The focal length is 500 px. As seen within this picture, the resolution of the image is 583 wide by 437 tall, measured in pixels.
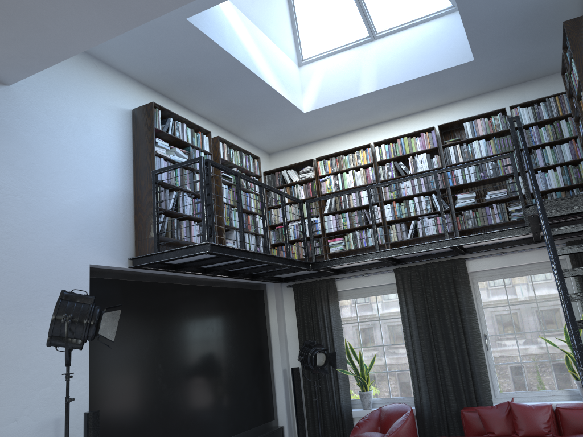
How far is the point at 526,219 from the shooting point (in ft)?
17.8

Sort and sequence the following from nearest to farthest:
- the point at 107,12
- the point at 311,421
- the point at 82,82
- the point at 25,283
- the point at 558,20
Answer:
1. the point at 107,12
2. the point at 25,283
3. the point at 82,82
4. the point at 558,20
5. the point at 311,421

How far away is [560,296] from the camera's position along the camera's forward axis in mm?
3326

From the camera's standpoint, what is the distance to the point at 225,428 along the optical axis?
19.3 ft

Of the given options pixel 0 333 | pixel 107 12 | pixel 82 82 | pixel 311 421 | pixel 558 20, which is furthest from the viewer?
pixel 311 421

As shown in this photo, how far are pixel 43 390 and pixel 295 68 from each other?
486 cm

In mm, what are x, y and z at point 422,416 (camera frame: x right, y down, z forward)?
(1631, 2710, 6270)

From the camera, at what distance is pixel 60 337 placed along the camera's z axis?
3358mm

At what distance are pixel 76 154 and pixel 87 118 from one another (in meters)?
0.43

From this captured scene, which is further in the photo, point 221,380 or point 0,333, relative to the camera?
point 221,380

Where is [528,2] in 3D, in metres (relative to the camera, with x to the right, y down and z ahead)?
(2.31, -1.91, 4.93)

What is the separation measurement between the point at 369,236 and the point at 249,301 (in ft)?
6.13

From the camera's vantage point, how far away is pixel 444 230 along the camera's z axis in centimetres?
579

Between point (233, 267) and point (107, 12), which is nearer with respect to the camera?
point (107, 12)

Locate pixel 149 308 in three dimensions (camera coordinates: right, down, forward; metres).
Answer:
(-1.46, 1.14, 5.20)

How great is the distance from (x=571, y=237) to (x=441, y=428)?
9.14 ft

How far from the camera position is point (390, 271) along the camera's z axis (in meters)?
6.85

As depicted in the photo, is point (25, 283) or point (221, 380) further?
point (221, 380)

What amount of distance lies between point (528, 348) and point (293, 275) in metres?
3.22

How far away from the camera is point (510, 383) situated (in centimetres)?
614

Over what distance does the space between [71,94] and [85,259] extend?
5.07ft

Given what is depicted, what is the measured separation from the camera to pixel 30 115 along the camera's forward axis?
4.25 meters

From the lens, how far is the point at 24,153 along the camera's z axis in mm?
4128
